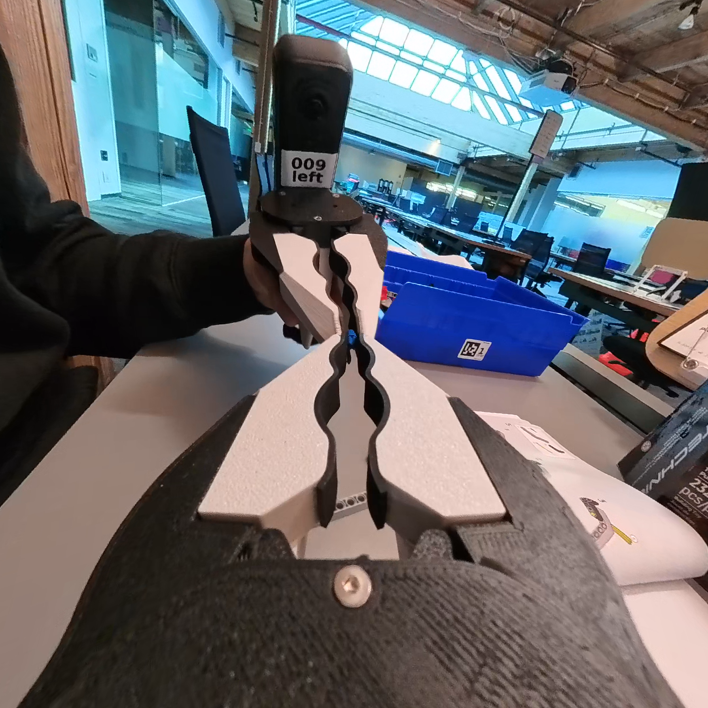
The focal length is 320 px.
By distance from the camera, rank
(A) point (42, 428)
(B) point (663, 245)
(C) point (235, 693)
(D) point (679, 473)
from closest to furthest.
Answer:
1. (C) point (235, 693)
2. (A) point (42, 428)
3. (D) point (679, 473)
4. (B) point (663, 245)

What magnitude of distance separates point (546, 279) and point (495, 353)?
5.495 meters

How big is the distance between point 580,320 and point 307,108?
43.7 centimetres

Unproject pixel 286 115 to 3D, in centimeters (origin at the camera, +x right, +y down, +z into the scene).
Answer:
(-4.0, -14.2, 19.7)

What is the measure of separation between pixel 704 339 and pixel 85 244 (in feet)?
2.057

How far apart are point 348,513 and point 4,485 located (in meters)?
0.189

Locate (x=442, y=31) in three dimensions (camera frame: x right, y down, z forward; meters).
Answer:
(1.110, -4.027, 4.154)

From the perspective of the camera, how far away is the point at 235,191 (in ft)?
4.461

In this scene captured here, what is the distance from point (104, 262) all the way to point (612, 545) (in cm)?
43.4

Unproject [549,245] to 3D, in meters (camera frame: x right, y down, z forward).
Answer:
(2.498, -1.370, 4.154)

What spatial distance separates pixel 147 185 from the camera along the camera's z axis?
15.504ft

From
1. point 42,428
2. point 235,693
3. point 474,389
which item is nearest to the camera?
point 235,693

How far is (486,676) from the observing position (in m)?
0.040

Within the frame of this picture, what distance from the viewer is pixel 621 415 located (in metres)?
0.442

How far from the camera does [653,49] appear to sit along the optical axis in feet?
13.676

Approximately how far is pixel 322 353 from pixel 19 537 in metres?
0.171

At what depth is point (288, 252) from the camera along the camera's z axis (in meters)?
0.194

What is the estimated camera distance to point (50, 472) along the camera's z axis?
0.175 m

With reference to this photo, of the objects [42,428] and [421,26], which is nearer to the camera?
[42,428]

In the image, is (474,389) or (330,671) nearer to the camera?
(330,671)

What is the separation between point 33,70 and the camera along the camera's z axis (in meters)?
0.541

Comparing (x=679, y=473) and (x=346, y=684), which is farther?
(x=679, y=473)

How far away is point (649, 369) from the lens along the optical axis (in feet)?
6.153
